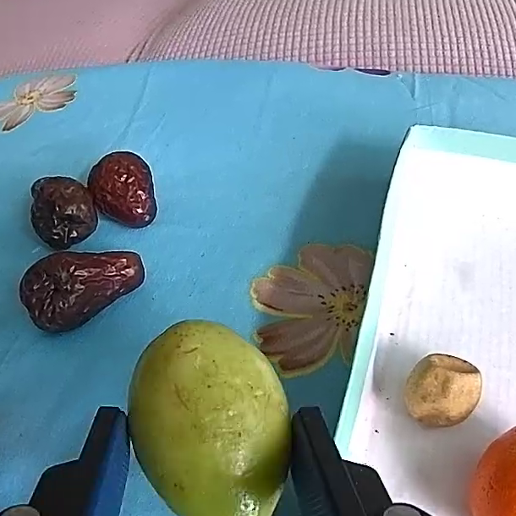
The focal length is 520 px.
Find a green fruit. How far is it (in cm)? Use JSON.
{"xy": [208, 414], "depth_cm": 10.4}
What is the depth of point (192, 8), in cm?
49.6
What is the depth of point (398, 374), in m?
0.17
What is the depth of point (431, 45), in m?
0.35
